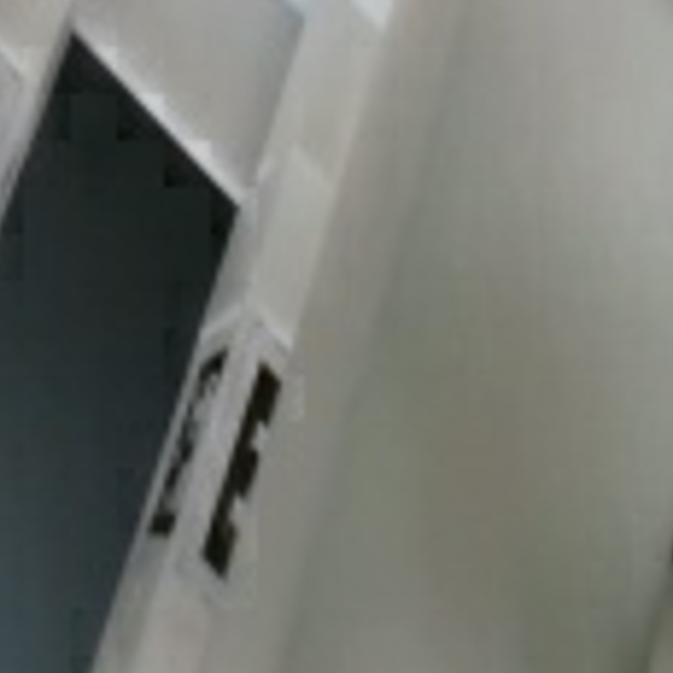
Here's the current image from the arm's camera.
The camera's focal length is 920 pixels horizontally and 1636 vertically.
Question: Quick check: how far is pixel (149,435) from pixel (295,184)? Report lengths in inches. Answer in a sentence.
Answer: The Euclidean distance from pixel (149,435) to pixel (295,184) measures 2.5 inches.

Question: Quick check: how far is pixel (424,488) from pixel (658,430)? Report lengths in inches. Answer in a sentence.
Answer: The Euclidean distance from pixel (424,488) to pixel (658,430) measures 1.0 inches.

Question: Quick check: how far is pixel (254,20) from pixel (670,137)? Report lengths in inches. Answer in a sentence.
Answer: The Euclidean distance from pixel (254,20) to pixel (670,137) measures 4.3 inches.

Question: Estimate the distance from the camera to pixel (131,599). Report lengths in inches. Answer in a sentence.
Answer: Looking through the camera, pixel (131,599) is about 6.4 inches away.

